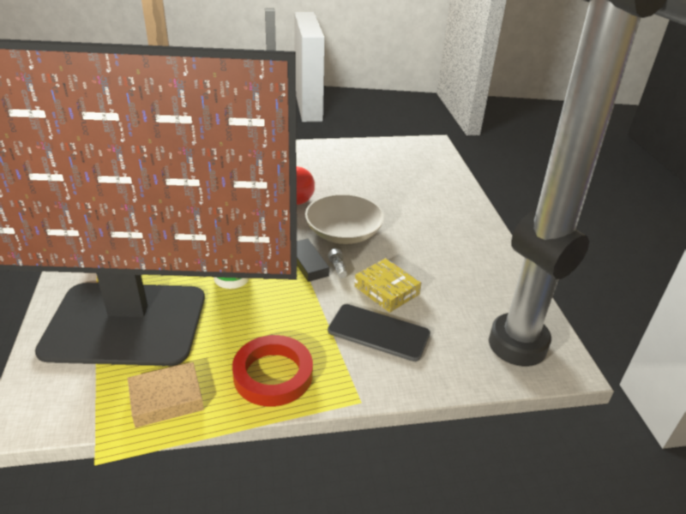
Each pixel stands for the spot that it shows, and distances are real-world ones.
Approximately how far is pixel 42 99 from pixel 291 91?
290 millimetres

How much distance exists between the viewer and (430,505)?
1658 millimetres

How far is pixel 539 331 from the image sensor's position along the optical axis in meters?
0.86

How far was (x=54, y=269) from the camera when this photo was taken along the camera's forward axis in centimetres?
84.2

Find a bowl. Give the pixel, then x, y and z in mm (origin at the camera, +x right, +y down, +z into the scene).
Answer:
(344,218), at (3, -76, 1161)

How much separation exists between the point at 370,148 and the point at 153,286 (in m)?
0.66

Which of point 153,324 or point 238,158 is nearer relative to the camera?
point 238,158

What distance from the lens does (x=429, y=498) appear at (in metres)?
1.67

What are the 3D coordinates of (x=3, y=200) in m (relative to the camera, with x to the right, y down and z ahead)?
(-0.440, -0.073, 0.773)

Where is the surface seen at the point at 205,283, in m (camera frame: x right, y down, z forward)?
(-0.231, 0.044, 0.996)

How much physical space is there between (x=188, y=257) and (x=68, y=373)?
0.23 metres

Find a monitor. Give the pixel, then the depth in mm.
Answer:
(144,185), 758 mm

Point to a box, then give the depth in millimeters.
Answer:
(165, 394), 777 millimeters

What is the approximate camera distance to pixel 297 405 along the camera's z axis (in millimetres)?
803

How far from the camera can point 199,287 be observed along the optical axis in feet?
3.24

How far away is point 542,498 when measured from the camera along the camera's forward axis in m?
1.69

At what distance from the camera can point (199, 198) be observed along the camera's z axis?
0.77 meters

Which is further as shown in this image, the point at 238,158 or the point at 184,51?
the point at 238,158

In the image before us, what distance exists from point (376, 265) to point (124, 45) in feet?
1.72

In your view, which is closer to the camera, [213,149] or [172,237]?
[213,149]
